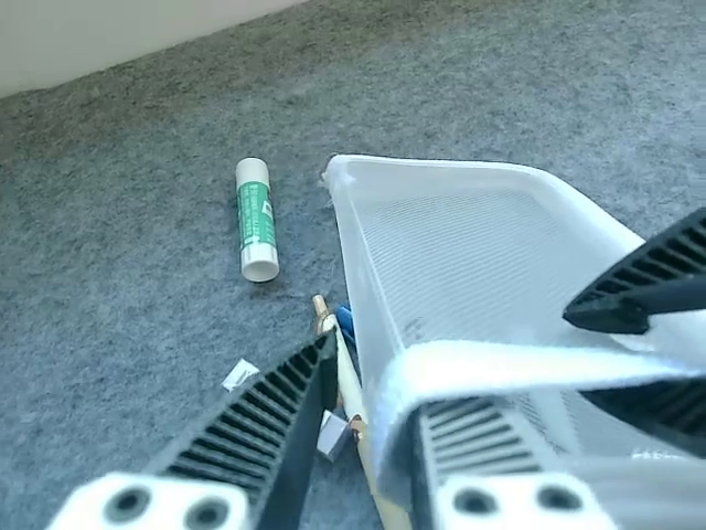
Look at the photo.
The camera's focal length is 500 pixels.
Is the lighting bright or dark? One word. Bright
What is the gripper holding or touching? It appears to be gripping the edge of a white container.
Pixel [174, 387] from the point located at [473, 254], distance? [centimetres] Number only. 15.6
Estimate depth: pixel [174, 387]. [centimetres] Number only. 24.4
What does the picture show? Black ribbed gripper fingers reach toward a white, mesh-patterned container on a grey carpet-like surface, with a green and white tube and a few small items nearby.
Tell me if the point located at [473, 254] is beyond 10 centimeters from the camera. yes
